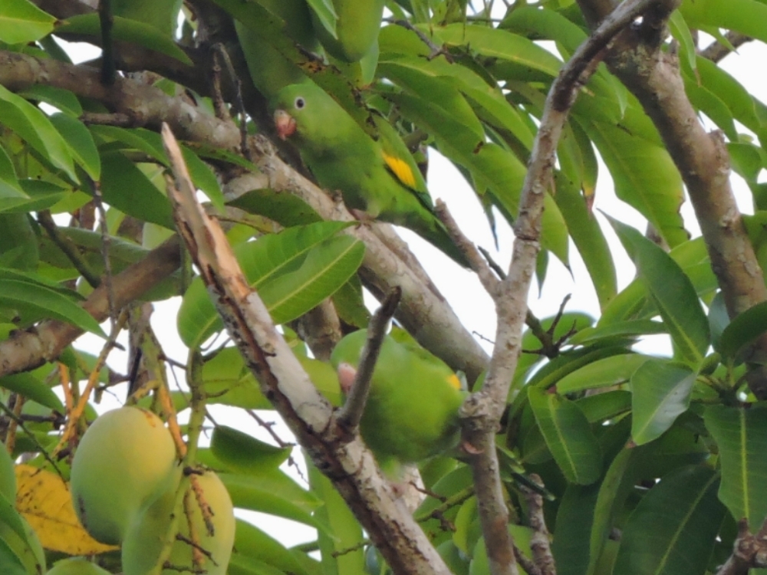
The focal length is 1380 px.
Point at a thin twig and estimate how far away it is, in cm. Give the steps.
Pixel: (105, 252)
Edge pixels: (97, 182), (113, 329)
Size in pixels = sqrt((113 - 97)^2 + (329 - 182)^2) = 148 px
Physical size ≈ 11.2 cm
Distance from the camera = focal length * physical size / size in pixels = 1380 * 11.2 / 148 = 104.4 cm
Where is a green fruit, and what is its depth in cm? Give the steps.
Pixel: (121, 470)
Edge pixels: (92, 536), (147, 412)
Size in pixels = sqrt((147 - 92)^2 + (536 - 412)^2) = 136 px
Physical size ≈ 9.3 cm
Distance from the camera = focal length * physical size / size in pixels = 1380 * 9.3 / 136 = 94.4 cm
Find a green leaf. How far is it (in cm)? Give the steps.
Pixel: (279, 275)
Edge pixels: (178, 323), (359, 241)
Size in pixels = sqrt((359 - 178)^2 + (323 - 241)^2) = 199 px
Physical size ≈ 14.3 cm
Distance from the camera = focal length * physical size / size in pixels = 1380 * 14.3 / 199 = 99.2 cm
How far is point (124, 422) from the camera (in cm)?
95.6
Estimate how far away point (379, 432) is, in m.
1.062
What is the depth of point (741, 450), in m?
1.023
